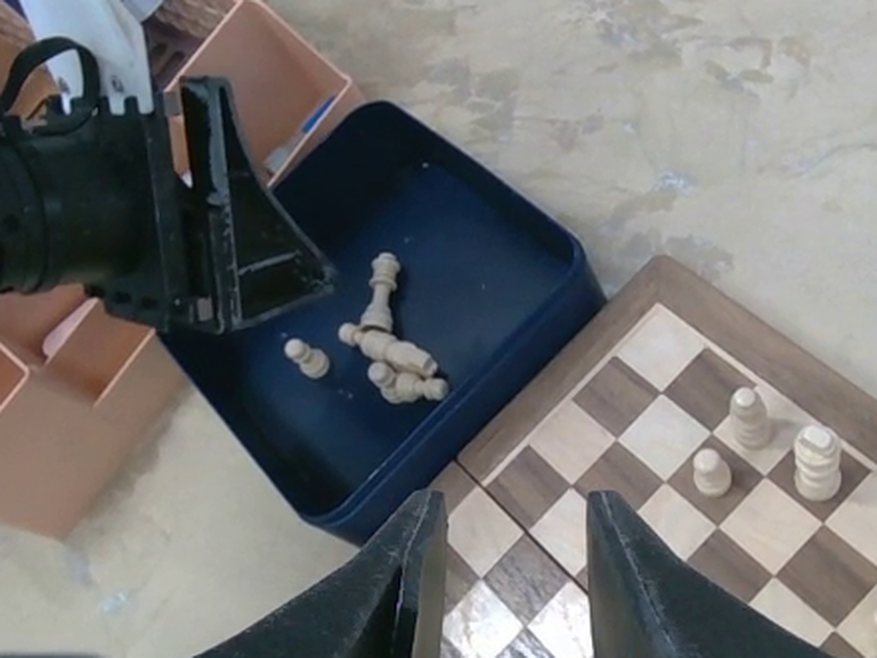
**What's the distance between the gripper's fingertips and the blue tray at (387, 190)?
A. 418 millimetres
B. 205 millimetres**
A.

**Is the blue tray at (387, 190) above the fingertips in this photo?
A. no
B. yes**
B.

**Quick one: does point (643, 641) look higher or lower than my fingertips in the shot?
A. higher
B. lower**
B.

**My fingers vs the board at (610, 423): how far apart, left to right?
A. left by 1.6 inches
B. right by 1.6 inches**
B.

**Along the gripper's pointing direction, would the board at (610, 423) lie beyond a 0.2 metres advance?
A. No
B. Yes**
A.

